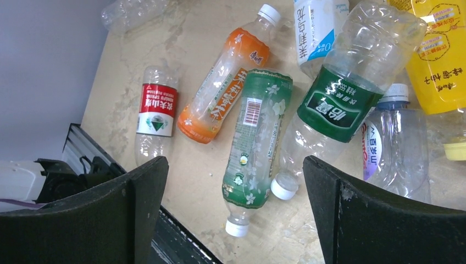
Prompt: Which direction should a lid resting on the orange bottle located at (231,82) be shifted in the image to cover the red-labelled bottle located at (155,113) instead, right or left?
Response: left

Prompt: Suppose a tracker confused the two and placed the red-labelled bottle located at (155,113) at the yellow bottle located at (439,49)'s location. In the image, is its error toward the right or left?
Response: right

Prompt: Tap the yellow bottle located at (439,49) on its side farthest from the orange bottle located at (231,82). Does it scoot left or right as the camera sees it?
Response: left

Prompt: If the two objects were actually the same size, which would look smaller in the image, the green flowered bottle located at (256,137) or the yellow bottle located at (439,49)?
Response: the green flowered bottle

